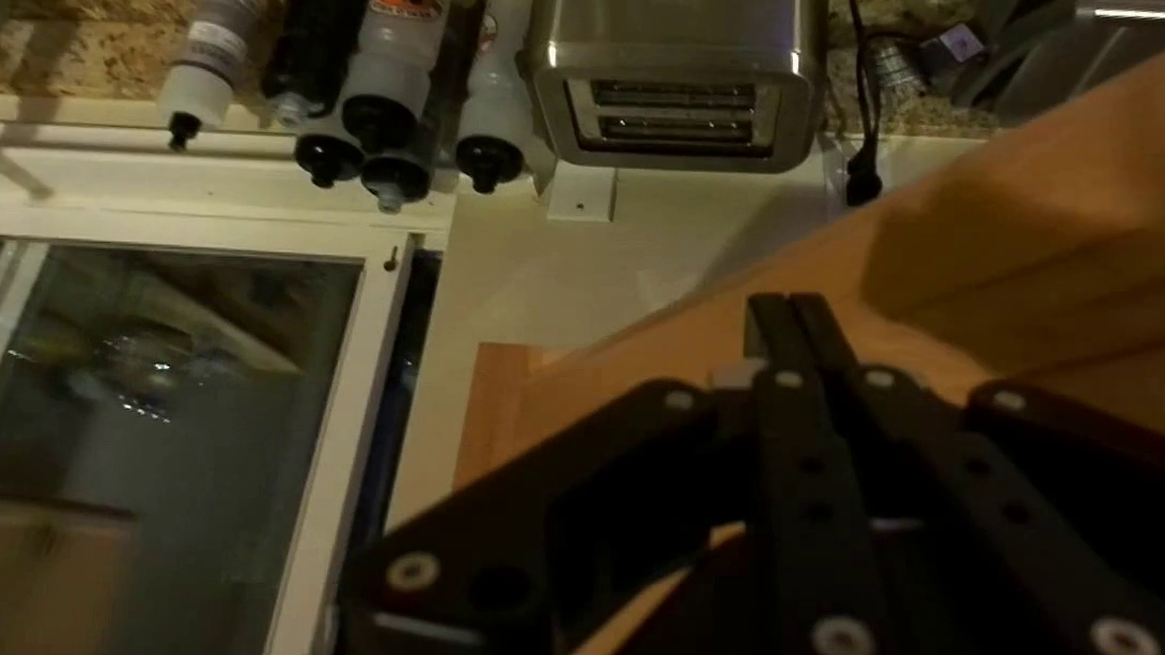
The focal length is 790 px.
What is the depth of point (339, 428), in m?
0.849
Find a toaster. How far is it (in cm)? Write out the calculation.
Location: (675, 39)
Endpoints: (529, 27), (825, 35)
Size in pixels = sqrt((825 - 529)**2 + (35 - 27)**2) = 296 px
Real size ~ 25.4 cm
Depth = focal length * real size / size in pixels = 790 * 25.4 / 296 = 67.8 cm
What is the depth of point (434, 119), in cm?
79.0
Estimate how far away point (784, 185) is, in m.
0.865
